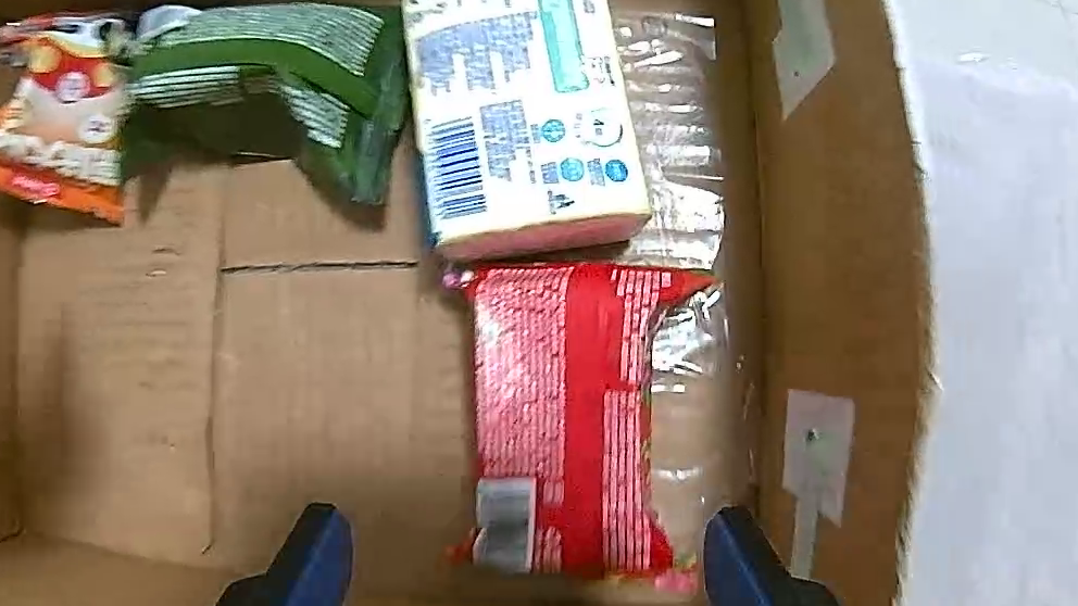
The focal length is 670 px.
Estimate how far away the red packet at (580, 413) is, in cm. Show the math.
Actual span ≈ 9.0 cm
Opposite edges: (580, 264), (580, 576)
Apparent span = 576 - 264 = 312 px
Distance = focal length × actual span / apparent span = 670 × 9.0 / 312 = 19.3 cm
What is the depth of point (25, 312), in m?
0.241
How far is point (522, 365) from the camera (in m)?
0.189
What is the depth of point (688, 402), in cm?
21.9
